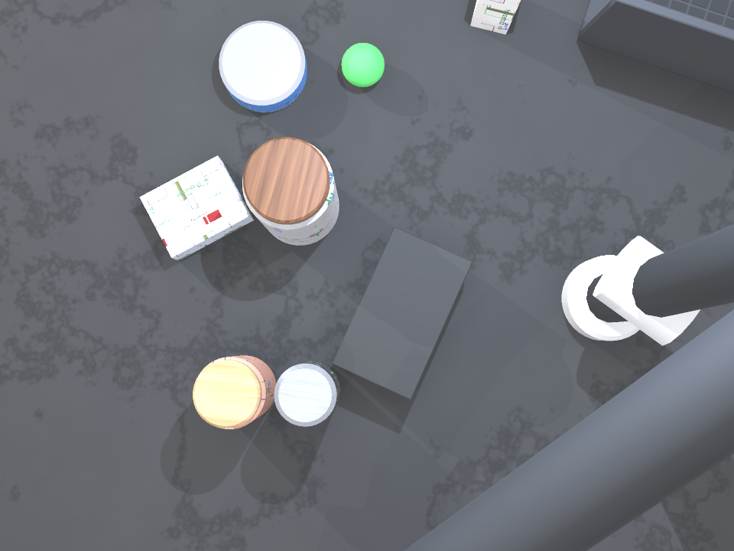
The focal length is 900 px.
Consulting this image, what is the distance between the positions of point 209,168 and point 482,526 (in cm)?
54.8

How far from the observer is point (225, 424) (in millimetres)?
772

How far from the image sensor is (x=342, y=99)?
2.988ft

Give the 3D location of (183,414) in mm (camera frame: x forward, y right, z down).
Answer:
(888, -182, 137)

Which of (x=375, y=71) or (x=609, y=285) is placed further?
(x=375, y=71)

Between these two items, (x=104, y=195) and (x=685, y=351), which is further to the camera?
(x=104, y=195)

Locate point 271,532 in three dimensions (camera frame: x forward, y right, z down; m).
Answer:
(0.879, -0.094, 0.251)

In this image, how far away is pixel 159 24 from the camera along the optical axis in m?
0.917

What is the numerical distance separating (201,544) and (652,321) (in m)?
0.478

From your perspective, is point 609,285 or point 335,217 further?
point 335,217

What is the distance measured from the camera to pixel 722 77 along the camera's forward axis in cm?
85.7

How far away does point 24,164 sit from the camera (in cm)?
90.7

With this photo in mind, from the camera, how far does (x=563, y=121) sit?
0.908m

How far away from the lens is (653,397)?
380 millimetres

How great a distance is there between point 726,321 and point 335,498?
0.575 meters

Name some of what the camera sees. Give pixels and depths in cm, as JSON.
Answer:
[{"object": "jar", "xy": [234, 391], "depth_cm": 77.4}, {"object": "can", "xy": [307, 392], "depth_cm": 75.6}]

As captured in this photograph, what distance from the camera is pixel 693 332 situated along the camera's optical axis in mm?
892

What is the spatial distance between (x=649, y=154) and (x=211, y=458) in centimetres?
53.2
